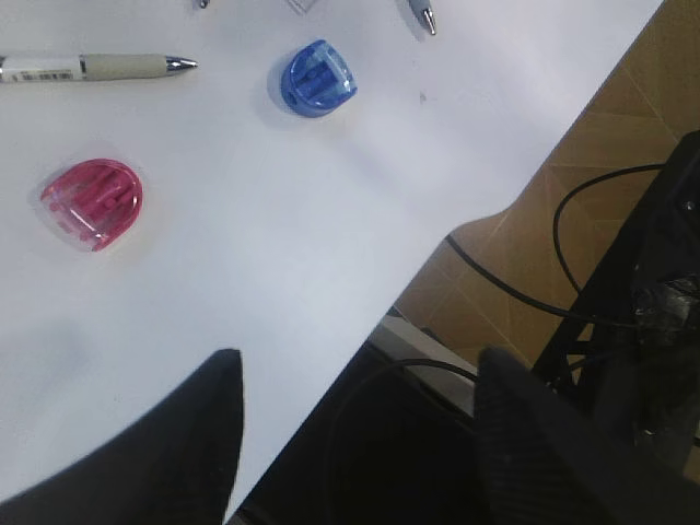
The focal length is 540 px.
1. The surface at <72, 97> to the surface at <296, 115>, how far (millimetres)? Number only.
115
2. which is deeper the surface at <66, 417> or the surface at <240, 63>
surface at <240, 63>
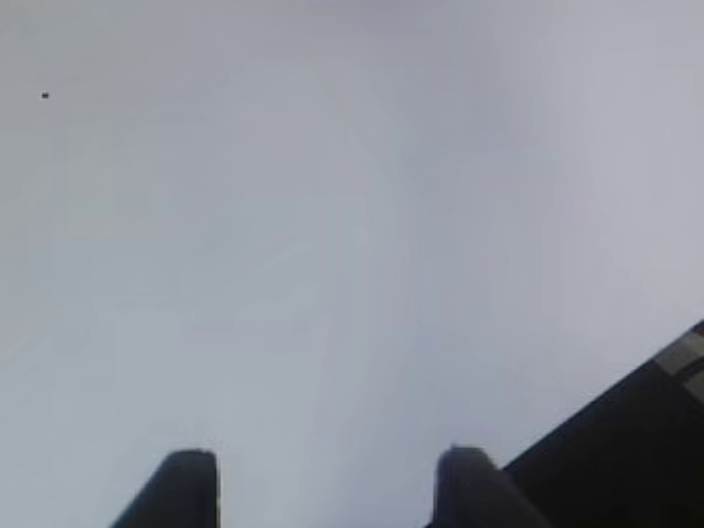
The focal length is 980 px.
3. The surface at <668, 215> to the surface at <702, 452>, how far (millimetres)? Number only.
306
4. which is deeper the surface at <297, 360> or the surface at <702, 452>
surface at <702, 452>
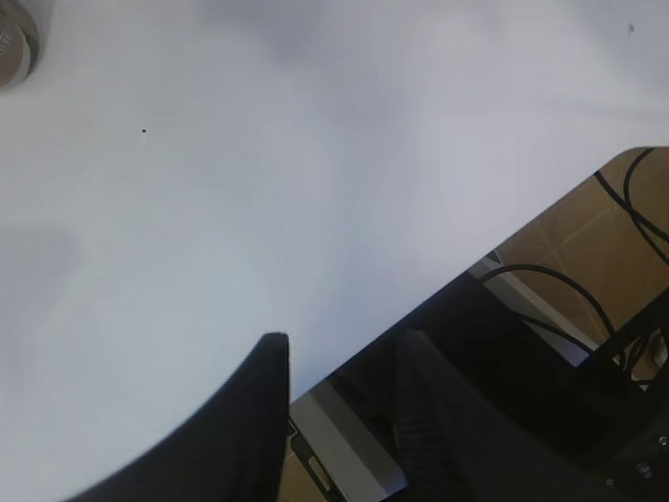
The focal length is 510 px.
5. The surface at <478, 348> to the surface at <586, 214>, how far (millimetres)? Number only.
909
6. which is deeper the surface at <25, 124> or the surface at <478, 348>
surface at <478, 348>
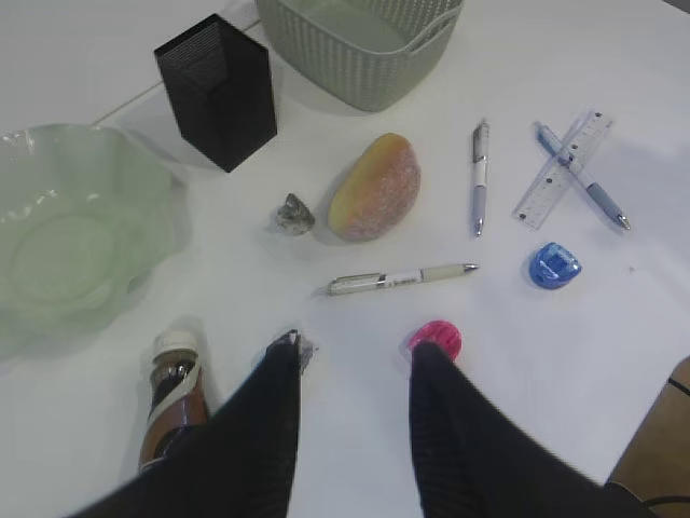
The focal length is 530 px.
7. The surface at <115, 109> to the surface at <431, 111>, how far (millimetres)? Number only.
343
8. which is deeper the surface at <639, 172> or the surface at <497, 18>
surface at <497, 18>
